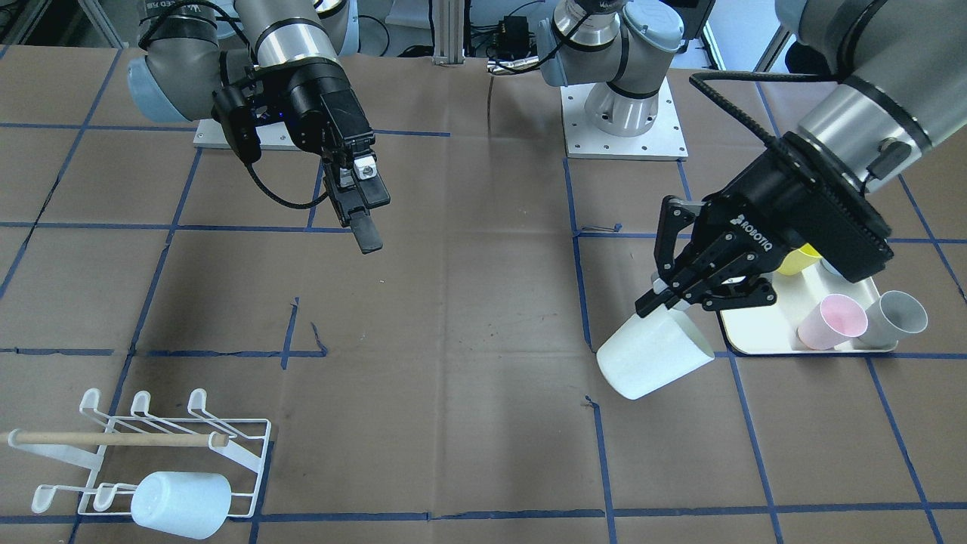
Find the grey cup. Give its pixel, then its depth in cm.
(894, 315), 88.0 cm
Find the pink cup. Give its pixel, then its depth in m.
(838, 319), 0.873 m
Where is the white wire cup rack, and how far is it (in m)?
(131, 450), 0.753 m
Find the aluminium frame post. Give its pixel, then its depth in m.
(448, 15), 1.090 m
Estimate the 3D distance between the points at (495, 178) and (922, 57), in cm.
75.1
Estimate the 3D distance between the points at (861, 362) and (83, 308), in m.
1.292
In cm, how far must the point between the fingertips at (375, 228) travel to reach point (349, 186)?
6.1
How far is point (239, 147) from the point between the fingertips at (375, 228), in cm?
15.9
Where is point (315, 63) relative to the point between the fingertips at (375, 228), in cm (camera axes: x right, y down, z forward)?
-6.1, -15.9, 1.4
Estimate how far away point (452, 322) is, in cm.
88.3
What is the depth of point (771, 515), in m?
0.755
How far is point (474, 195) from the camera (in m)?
1.019
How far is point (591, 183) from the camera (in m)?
1.043
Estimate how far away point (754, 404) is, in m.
0.835
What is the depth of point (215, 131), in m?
1.049
